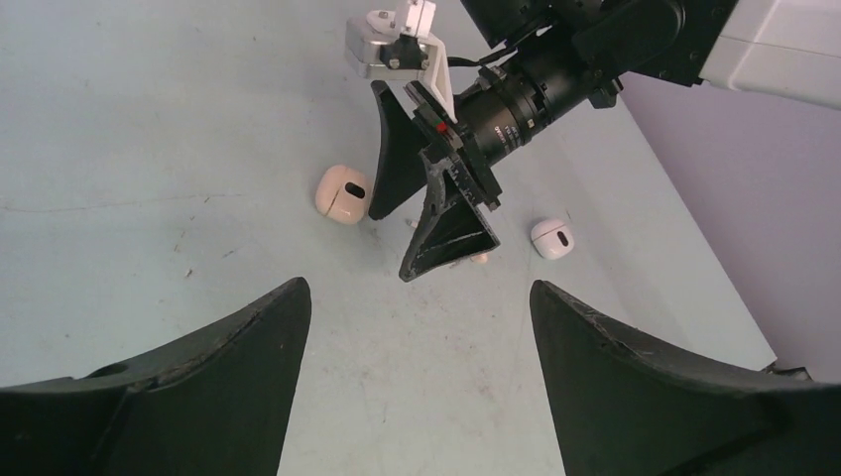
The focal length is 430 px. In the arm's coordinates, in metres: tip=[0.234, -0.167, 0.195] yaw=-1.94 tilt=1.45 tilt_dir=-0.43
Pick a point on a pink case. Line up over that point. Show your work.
Pink case: pixel (342, 192)
Spot straight below the gripper: (290, 393)
Gap right in the picture ≈ 0.014 m
Gap up in the picture ≈ 0.161 m
Picture right, in the arm's axes = (cos(yaw), sin(yaw)) = (cos(-1.94), sin(-1.94)) = (-0.361, -0.933)
Picture up, in the arm's axes = (-sin(yaw), cos(yaw)) = (0.933, -0.361)
Move = gap right × picture right + gap up × picture up = 0.014 × (-0.361, -0.933) + 0.161 × (0.933, -0.361) = (0.145, -0.071) m
New position = tip + move = (0.234, -0.167) + (0.145, -0.071) = (0.379, -0.238) m
Length of the move = √(0.145² + (-0.071)²) = 0.161 m
Already lined up (within 0.02 m)? 0.161 ≥ 0.02, so no
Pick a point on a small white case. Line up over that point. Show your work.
Small white case: pixel (552, 238)
Spot straight below the gripper: (290, 393)
Gap right in the picture ≈ 0.255 m
Gap up in the picture ≈ 0.183 m
Picture right, in the arm's axes = (cos(yaw), sin(yaw)) = (cos(-1.94), sin(-1.94)) = (-0.361, -0.933)
Picture up, in the arm's axes = (-sin(yaw), cos(yaw)) = (0.933, -0.361)
Move = gap right × picture right + gap up × picture up = 0.255 × (-0.361, -0.933) + 0.183 × (0.933, -0.361) = (0.079, -0.304) m
New position = tip + move = (0.234, -0.167) + (0.079, -0.304) = (0.313, -0.471) m
Length of the move = √(0.079² + (-0.304)²) = 0.314 m
Already lined up (within 0.02 m)? 0.314 ≥ 0.02, so no
